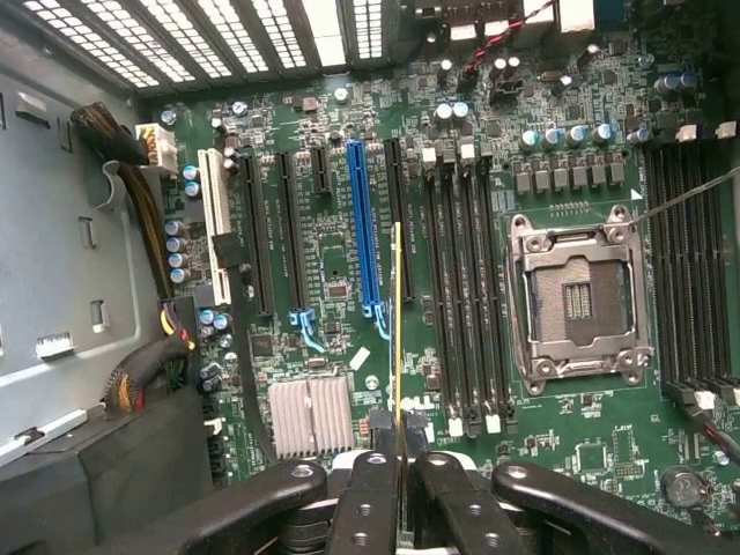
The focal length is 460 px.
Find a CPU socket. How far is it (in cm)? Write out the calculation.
Pixel: (576, 278)
Edge pixels: (571, 228), (585, 375)
Apparent size = √((585 - 571)² + (375 - 228)²) = 148 px
Actual size ≈ 8.3 cm
Distance = focal length × actual size / apparent size = 460 × 8.3 / 148 = 25.8 cm
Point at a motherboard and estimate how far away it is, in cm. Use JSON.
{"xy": [567, 318], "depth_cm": 25.6}
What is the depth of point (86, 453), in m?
0.15
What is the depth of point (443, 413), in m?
0.26
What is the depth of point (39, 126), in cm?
18.3
